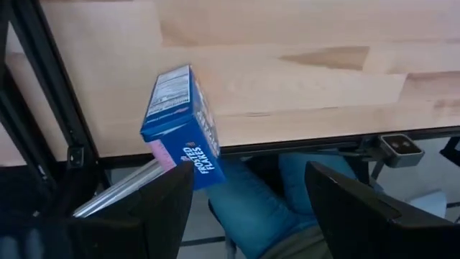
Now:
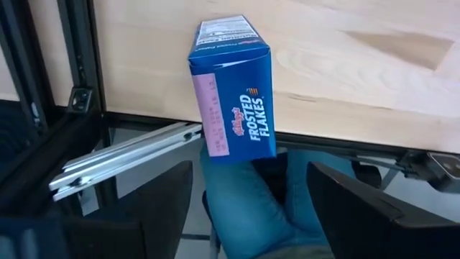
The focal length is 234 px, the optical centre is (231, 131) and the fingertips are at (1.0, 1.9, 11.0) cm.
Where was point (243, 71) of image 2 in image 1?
[180, 132]
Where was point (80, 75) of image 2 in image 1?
[72, 137]
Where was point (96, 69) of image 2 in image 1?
[83, 129]
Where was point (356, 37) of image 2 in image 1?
[288, 60]
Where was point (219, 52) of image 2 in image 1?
[161, 123]
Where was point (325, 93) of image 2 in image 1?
[277, 106]
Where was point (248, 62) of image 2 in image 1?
[181, 127]
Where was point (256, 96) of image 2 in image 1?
[194, 146]
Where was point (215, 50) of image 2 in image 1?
[158, 122]
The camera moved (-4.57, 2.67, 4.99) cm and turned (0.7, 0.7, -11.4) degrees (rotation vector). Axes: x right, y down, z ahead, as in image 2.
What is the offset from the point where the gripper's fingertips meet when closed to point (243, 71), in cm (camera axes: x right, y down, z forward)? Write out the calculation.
In image 1: (180, 132)
Lens distortion: small
Corrected for the turn = (180, 132) rotated by (-0.7, -0.7, 11.4) degrees = (178, 124)
Shift in x = 178 - 243 = -65 px
Pixels from centre = 178 - 231 = -53 px
Depth = (focal length * move right - pixels from centre * move ahead) / shift = (234 * (-4.57) - (-53) * 4.99) / (-65) = (-1069.38 - (-264.47)) / (-65) = -804.91 / (-65) = 12.4 cm
Right of the camera = (x - centre x) * depth / focal length = (243 - 231) * 12.4 / 234 = 0.6 cm
Down from the camera = (y - centre y) * depth / focal length = (71 - 131) * 12.4 / 234 = -3.2 cm
Offset = (right, down, depth) - fingertips = (0.6, -3.2, 12.4) - (1.0, 1.9, 11.0) = (-0.4, -5.1, 1.4) cm
Is that point where the fingertips would close? no
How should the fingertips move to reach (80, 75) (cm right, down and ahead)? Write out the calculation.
In image 1: (72, 137)
Lens distortion: small
Corrected for the turn = (72, 137) rotated by (-0.7, -0.7, 11.4) degrees = (70, 108)
Shift in y = 108 - 75 = 33 px
Pixels from centre = 108 - 131 = -23 px
Depth = (focal length * move down - pixels from centre * move ahead) / shift = (234 * 2.67 - (-23) * 4.99) / 33 = (624.78 - (-114.77)) / 33 = 739.55 / 33 = 22.4 cm
Right of the camera ≈ -14.6 cm
Down from the camera ≈ -5.5 cm
Offset = (right, down, depth) - fingertips = (-14.6, -5.5, 22.4) - (1.0, 1.9, 11.0) = (-15.6, -7.4, 11.4) cm
Is that point where the fingertips would close? no
